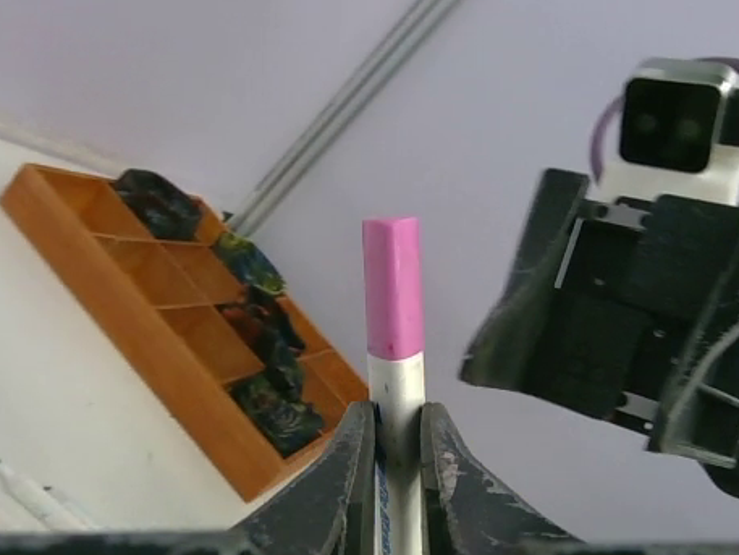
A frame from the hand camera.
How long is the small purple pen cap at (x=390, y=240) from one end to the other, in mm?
30 mm

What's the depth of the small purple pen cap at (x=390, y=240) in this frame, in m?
0.131 m

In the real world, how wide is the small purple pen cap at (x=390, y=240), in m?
0.012 m

